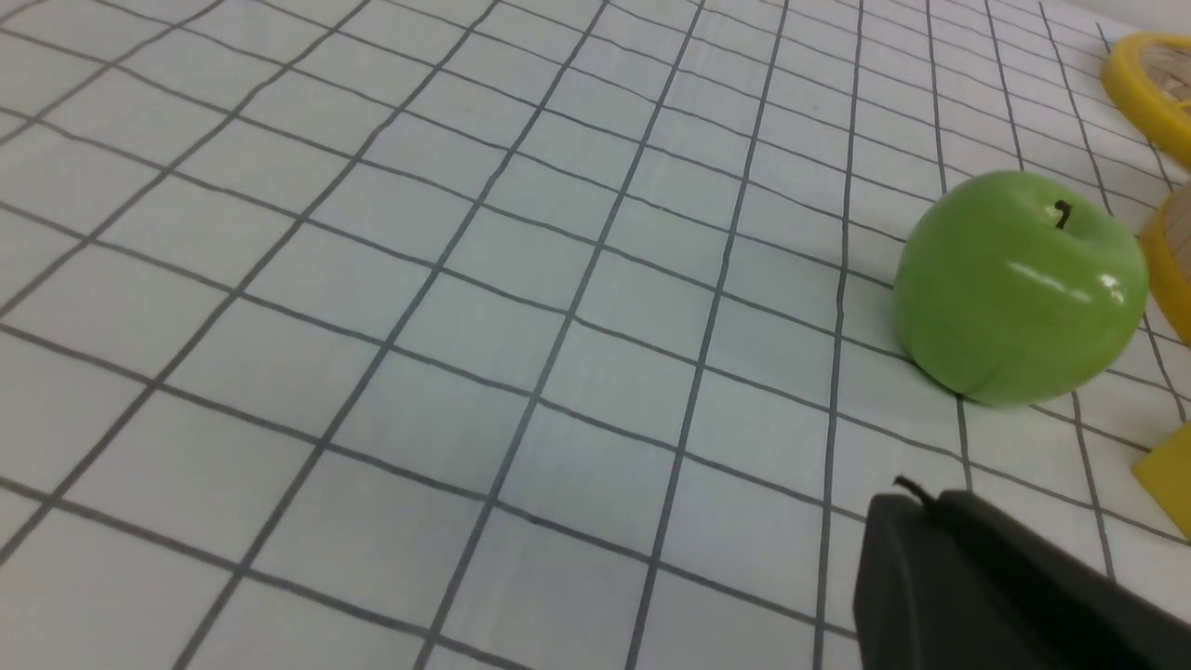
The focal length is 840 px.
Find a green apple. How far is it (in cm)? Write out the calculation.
Pixel: (1023, 277)
Edge pixels: (952, 390), (1080, 195)
Span in pixels = sqrt((1080 - 952)**2 + (390 - 195)**2) = 233 px
Actual span ~ 7.9 cm
Depth = focal length * actual span / span in pixels = 840 * 7.9 / 233 = 28.5 cm
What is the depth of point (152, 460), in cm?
21.7
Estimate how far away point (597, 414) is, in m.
0.263
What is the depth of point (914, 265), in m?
0.299
